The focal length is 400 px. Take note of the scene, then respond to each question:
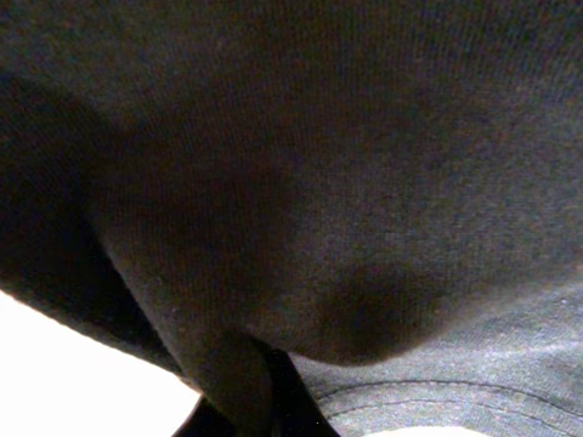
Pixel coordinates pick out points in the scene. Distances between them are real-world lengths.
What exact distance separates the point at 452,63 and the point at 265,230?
44 millimetres

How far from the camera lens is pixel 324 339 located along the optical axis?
9.3 cm

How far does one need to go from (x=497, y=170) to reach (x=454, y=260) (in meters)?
0.021

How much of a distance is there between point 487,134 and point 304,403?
56 mm

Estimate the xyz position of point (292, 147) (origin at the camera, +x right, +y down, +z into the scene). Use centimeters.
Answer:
(0.0, -1.3, 7.5)

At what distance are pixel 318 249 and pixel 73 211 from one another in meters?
0.052

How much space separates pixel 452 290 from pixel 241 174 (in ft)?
0.173

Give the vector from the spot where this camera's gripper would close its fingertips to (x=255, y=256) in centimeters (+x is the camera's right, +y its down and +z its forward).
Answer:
(0.1, -2.6, -1.3)

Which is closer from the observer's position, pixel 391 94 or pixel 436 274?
pixel 391 94

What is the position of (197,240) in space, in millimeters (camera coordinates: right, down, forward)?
(-19, 5, 79)

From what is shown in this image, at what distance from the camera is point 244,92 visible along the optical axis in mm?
68

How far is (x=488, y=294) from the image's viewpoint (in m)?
0.089

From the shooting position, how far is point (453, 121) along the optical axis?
0.235 feet

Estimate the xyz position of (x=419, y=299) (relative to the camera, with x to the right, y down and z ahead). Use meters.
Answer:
(0.029, 0.018, 0.092)

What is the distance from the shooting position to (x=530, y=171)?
0.077m

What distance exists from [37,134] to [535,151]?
0.091 m

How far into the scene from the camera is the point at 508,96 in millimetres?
69

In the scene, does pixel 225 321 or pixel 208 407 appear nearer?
pixel 208 407

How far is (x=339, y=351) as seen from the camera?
95 mm

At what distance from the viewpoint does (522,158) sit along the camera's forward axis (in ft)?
0.247

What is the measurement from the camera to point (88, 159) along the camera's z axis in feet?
0.245

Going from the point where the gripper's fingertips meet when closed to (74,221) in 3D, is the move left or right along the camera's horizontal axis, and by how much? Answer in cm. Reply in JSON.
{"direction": "left", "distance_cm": 3.7}

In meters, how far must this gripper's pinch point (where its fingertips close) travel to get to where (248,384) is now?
0.024
